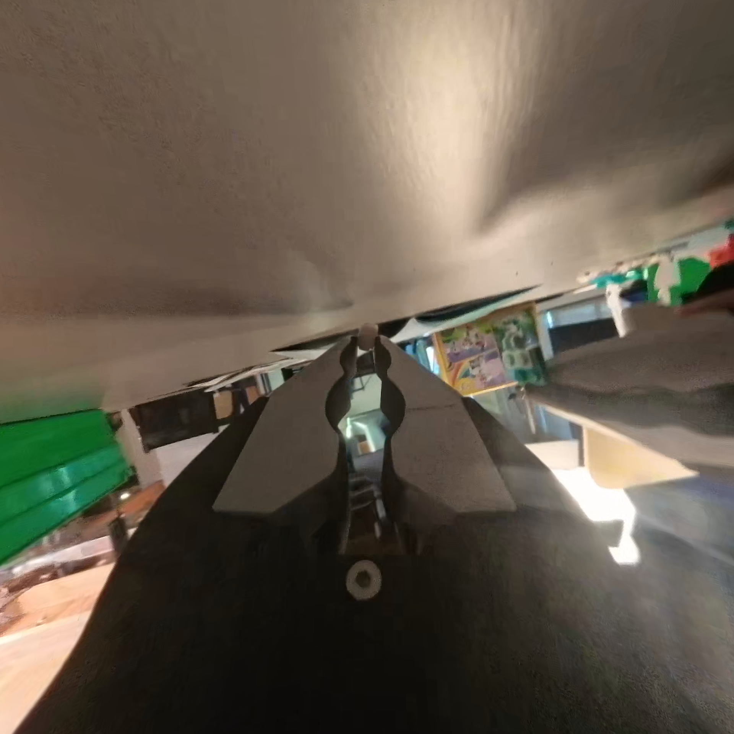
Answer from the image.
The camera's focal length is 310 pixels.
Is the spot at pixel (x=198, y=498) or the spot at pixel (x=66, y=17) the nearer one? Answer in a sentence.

I'd say the spot at pixel (x=66, y=17).

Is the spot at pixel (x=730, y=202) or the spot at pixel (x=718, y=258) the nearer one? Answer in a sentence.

I'd say the spot at pixel (x=730, y=202).

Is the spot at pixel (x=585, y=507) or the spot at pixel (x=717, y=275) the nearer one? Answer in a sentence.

I'd say the spot at pixel (x=717, y=275).

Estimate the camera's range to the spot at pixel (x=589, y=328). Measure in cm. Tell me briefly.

Roughly 148.8 centimetres from the viewpoint.

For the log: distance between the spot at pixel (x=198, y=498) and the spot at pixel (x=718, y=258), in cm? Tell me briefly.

About 29.7 centimetres apart.

